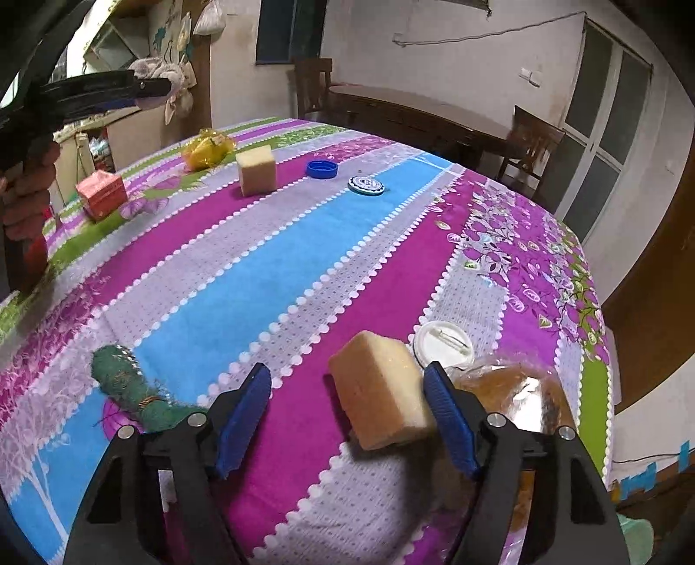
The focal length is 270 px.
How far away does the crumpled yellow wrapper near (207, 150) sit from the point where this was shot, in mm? 292
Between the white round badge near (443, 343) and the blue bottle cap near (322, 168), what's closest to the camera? white round badge
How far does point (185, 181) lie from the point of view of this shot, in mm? 272
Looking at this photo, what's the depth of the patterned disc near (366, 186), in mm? 283
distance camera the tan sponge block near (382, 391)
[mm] 99
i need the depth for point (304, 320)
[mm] 157
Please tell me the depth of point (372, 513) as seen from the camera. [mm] 89
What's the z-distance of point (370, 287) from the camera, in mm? 181
